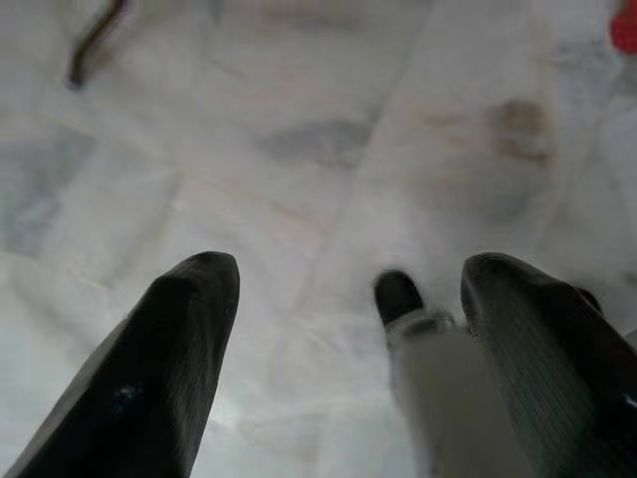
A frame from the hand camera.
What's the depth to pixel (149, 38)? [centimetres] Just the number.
80.2
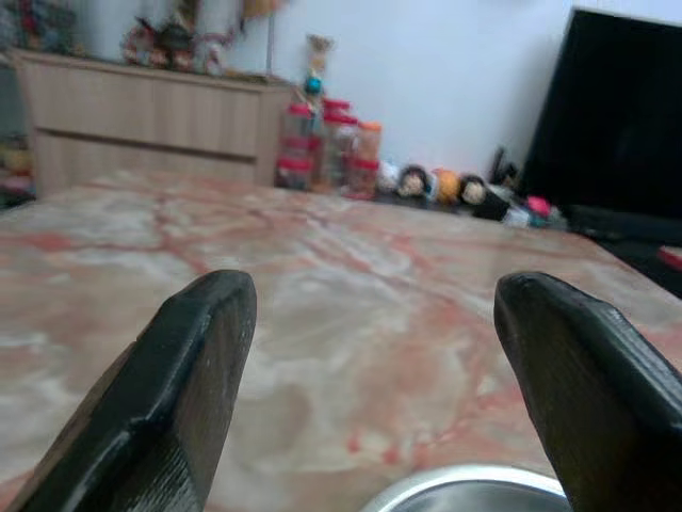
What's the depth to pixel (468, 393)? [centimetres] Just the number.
32.7
